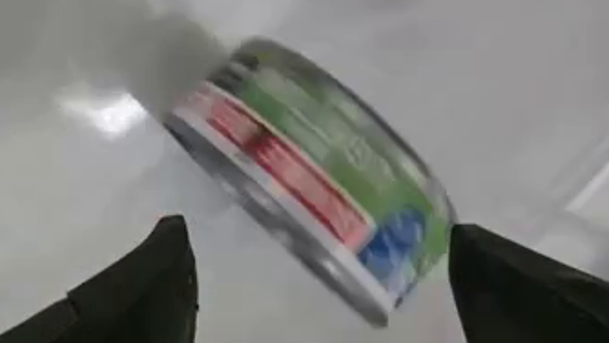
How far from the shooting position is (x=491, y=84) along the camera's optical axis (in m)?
0.244

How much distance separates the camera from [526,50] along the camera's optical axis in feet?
0.809

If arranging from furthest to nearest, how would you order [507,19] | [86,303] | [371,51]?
[507,19] → [371,51] → [86,303]

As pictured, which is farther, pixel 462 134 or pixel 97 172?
pixel 462 134

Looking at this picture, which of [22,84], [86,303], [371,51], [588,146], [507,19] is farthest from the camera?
[588,146]

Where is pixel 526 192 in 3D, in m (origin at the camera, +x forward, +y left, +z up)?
(0.270, -0.099, -0.009)

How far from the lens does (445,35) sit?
0.226m

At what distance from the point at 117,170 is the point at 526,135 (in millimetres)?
173

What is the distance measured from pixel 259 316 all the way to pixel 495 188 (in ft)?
0.381

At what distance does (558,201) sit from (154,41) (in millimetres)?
202

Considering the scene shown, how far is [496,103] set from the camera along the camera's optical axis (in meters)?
0.248

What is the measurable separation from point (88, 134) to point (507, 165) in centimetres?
17.5

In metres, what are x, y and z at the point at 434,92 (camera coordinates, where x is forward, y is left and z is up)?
(0.232, -0.050, 0.031)

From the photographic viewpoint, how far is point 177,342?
0.089 meters

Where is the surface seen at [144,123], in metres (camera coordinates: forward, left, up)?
(0.184, 0.050, 0.015)

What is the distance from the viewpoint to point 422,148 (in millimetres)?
236

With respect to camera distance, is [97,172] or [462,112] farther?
[462,112]

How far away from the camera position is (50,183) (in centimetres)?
17.5

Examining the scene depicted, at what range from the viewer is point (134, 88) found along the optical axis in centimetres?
17.9

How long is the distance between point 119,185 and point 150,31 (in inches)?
1.92

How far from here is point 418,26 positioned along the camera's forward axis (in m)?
0.219

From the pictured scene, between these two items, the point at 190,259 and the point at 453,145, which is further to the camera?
the point at 453,145

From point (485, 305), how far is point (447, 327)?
18.6 cm
